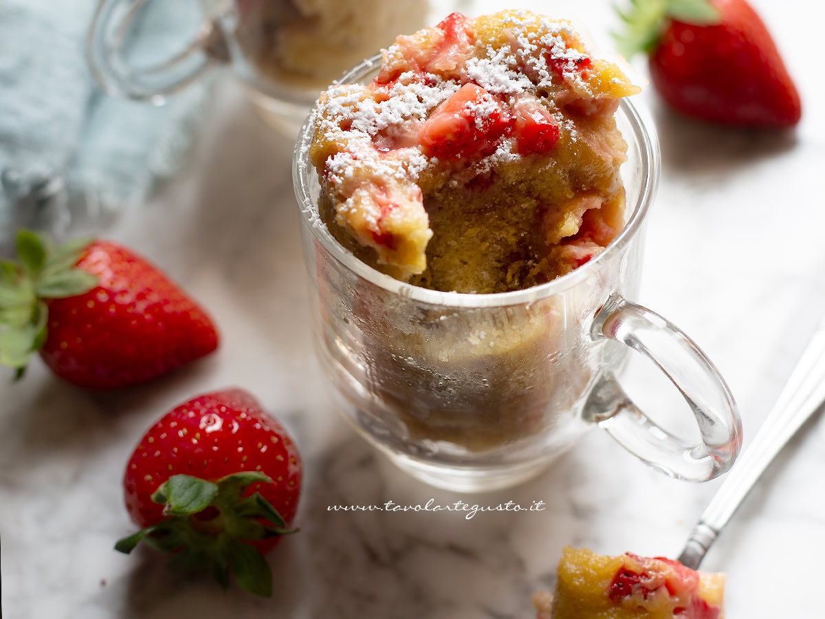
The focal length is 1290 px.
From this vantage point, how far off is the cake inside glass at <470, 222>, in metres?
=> 0.271m.
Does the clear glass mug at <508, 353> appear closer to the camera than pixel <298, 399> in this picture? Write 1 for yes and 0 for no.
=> 1
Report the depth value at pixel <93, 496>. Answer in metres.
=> 0.336m.
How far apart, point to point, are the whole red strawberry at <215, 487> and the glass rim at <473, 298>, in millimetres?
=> 83mm.
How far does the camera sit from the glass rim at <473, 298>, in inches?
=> 10.0in.
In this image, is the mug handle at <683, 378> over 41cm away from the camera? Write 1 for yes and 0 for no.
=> 0
